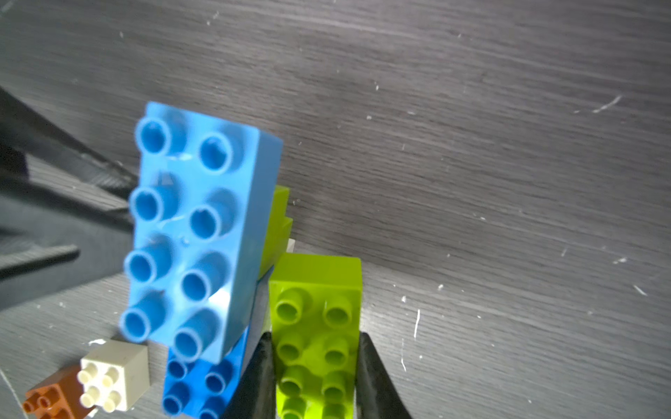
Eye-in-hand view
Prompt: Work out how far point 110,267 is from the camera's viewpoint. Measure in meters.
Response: 0.074

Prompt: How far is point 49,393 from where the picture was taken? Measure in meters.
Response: 0.159

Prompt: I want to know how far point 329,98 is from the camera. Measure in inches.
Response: 5.0

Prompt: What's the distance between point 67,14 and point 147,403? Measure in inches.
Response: 9.7

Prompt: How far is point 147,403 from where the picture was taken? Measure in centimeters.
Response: 17.5

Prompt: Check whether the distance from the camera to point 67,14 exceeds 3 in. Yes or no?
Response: Yes

